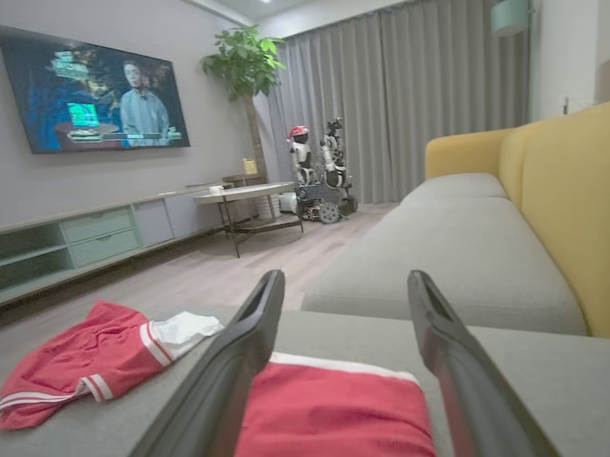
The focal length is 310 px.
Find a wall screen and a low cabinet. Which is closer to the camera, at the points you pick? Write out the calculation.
Wall screen: at (94, 94), depth ≈ 208.6 cm
Low cabinet: at (61, 234), depth ≈ 174.4 cm
Compare the depths: 174.4 < 208.6
Closer to the camera: low cabinet
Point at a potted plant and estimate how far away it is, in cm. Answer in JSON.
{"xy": [245, 64], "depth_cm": 310.7}
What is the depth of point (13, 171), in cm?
173.8
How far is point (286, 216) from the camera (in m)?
3.67
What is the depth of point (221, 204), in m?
2.82
